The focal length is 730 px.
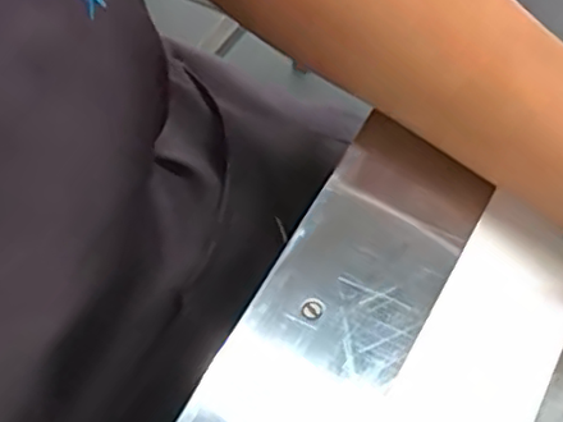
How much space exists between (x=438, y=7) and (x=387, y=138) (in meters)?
0.064

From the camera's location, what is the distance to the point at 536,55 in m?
0.266

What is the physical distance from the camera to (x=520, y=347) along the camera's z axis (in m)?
0.268

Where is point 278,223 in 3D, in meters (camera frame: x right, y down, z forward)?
(-0.001, 0.008, 0.408)

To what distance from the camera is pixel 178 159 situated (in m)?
0.373

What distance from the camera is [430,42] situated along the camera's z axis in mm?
275

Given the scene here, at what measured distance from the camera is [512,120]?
263mm

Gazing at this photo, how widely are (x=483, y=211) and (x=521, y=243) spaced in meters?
0.021

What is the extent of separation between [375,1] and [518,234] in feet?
0.349

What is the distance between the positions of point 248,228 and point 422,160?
12.2 centimetres

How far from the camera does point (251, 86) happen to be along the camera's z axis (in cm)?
47.1

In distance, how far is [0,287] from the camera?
0.200 metres

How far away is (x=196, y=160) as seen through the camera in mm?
380

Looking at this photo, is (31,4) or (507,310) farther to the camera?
(507,310)

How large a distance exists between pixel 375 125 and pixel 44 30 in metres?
0.154

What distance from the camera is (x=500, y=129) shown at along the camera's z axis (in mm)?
267

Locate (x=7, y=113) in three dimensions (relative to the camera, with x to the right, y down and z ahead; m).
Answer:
(-0.069, -0.024, 0.194)

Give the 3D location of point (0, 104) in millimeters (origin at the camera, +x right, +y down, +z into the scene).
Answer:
(-70, -26, 192)

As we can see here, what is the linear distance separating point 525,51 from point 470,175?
57mm
